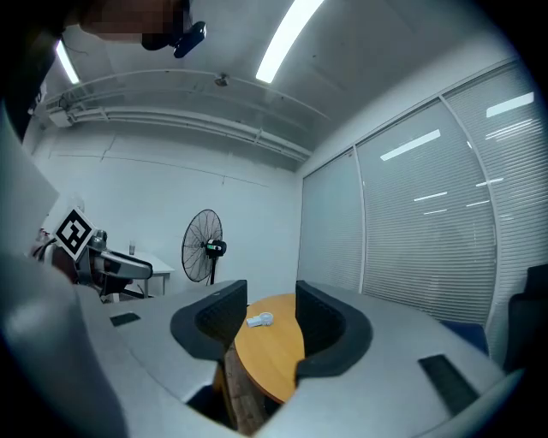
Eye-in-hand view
Give me the depth of pixel [195, 174]. I need it in m. Roughly is fine. Tell me briefly.
Answer: Judging by eye, pixel [195, 174] is 1.9 m from the camera.
Less than 5 m between the lens and pixel [291, 283]? Answer yes or no.
Answer: Yes.
closest to cam between pixel [288, 180] and pixel [278, 237]? Use a full sentence.
Answer: Between pixel [288, 180] and pixel [278, 237], the one more in the foreground is pixel [278, 237].
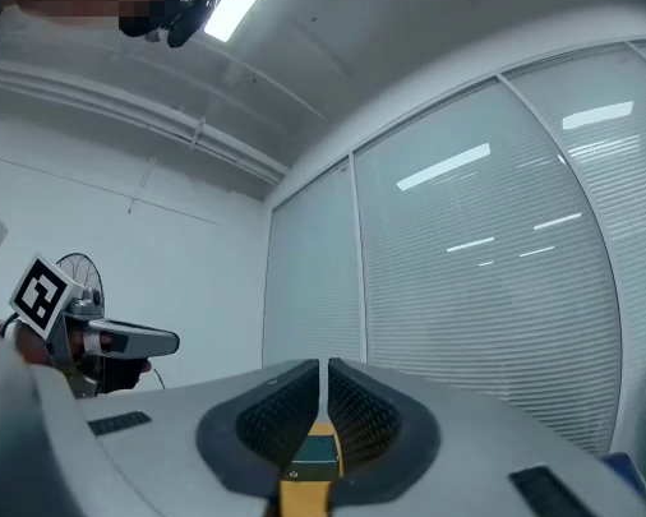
Give me the depth of pixel [267, 178]. I need it in m. Roughly is fine. Tell me briefly.
Answer: Judging by eye, pixel [267, 178] is 2.1 m from the camera.
Less than 1.4 m between the lens and pixel [460, 255]? Answer yes or no.
Answer: Yes.
closest to cam between pixel [429, 324] and pixel [206, 203]? Use a full sentence.
Answer: Between pixel [429, 324] and pixel [206, 203], the one more in the foreground is pixel [429, 324].
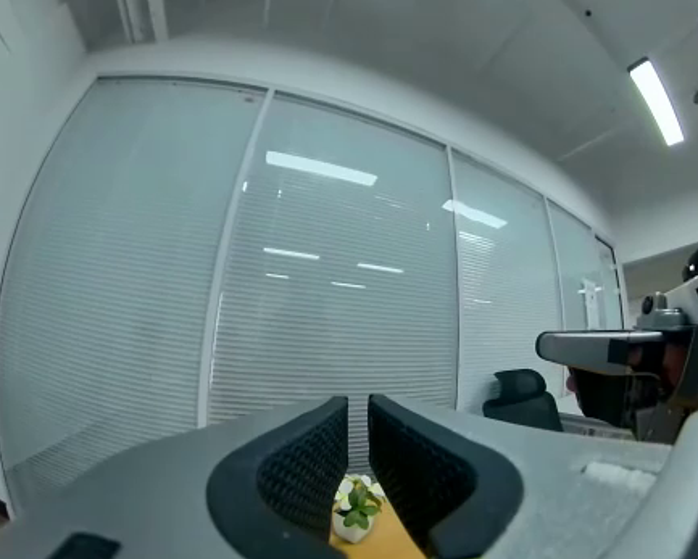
Give me the depth of pixel [468, 174]. I need it in m. Roughly is fine. Tell me briefly.
Answer: Judging by eye, pixel [468, 174] is 1.4 m from the camera.
Less than 0.5 m between the lens and pixel [355, 210]? Answer yes or no.
Answer: No.
